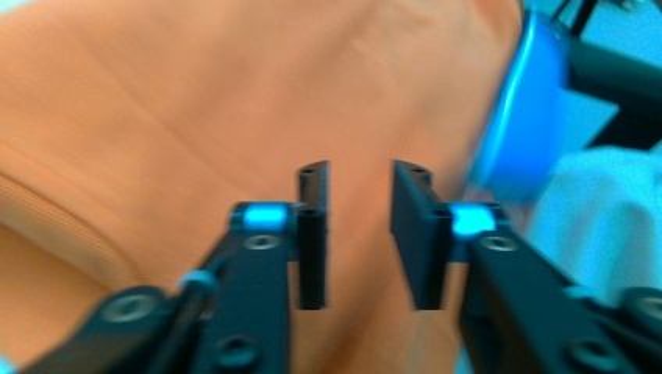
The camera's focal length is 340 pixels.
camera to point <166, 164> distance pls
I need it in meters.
0.166 meters.

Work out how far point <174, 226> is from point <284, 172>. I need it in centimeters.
6.3 centimeters.

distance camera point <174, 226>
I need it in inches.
6.3 inches.

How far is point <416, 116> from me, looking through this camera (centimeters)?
22.3 centimeters.

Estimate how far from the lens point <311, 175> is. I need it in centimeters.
10.3 centimeters.

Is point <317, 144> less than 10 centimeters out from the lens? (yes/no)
No.

